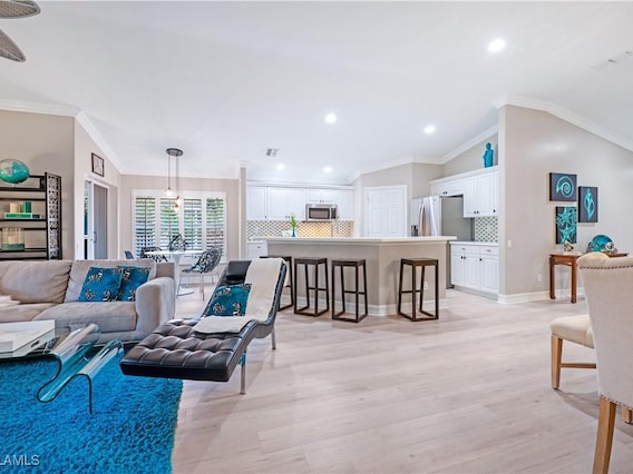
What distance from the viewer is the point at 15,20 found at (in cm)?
329

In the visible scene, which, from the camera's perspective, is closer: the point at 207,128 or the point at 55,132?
the point at 55,132

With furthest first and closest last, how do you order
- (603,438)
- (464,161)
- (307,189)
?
(307,189)
(464,161)
(603,438)

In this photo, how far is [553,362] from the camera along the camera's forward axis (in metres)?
2.48

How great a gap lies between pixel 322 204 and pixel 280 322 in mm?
4530

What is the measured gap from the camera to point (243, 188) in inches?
298

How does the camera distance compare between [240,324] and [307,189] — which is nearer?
[240,324]

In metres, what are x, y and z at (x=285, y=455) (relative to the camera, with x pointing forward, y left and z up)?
(1.75, 0.16, -1.15)

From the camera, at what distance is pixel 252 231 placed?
322 inches

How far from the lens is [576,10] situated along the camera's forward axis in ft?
11.2

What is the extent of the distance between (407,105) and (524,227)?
2.75 metres

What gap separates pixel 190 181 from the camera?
7950 mm

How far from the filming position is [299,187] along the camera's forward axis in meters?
8.22

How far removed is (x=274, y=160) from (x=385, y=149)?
2.40 m

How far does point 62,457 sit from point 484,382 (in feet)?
8.99

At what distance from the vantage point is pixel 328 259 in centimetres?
490

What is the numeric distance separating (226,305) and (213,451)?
1.44 meters

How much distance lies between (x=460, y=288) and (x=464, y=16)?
15.1 ft

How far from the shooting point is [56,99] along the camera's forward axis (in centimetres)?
456

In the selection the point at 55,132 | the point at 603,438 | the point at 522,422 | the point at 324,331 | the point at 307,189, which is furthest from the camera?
the point at 307,189

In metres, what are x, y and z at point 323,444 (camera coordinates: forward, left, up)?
(1.85, -0.04, -1.15)

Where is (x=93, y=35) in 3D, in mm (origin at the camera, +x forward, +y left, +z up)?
(3460, 2306, 2090)

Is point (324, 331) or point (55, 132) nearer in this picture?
point (324, 331)
